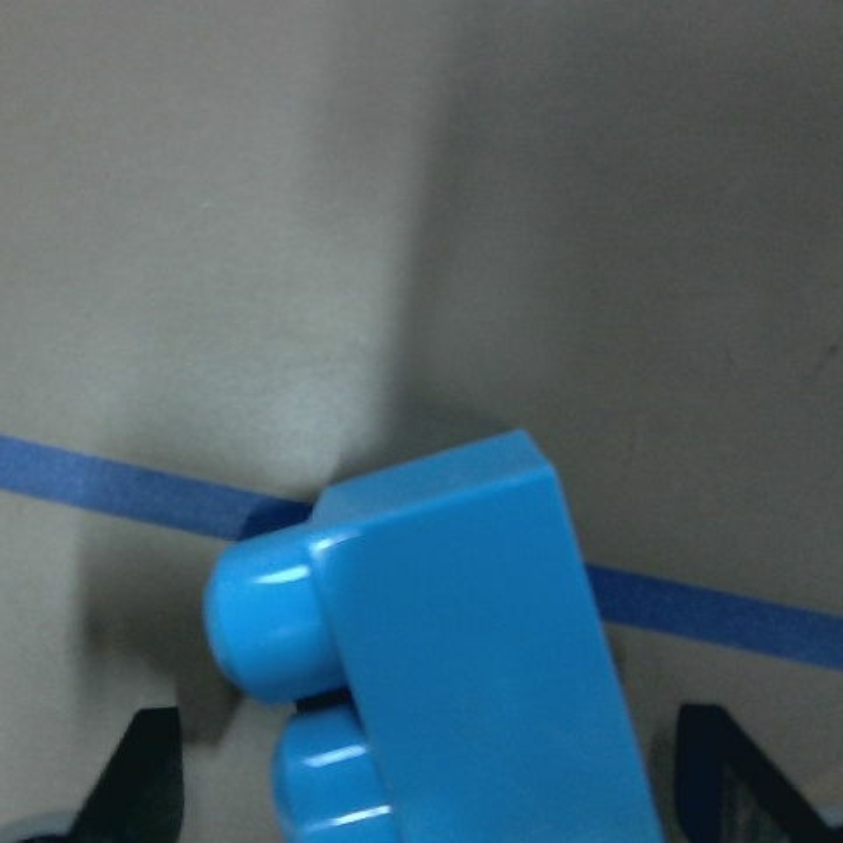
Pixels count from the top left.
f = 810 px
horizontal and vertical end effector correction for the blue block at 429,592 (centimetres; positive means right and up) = -0.4, 4.1
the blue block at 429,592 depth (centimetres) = 10.8
